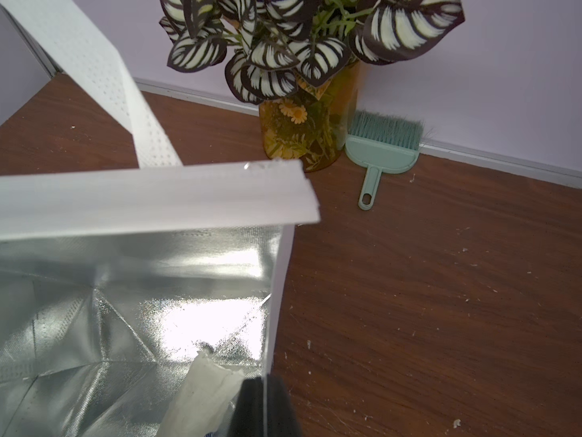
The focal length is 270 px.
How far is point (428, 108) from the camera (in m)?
0.432
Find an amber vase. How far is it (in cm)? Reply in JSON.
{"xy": [306, 120], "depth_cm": 37.3}
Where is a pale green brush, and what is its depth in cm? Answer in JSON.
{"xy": [384, 138], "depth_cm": 46.4}
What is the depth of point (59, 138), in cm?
55.2
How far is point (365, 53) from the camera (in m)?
0.226
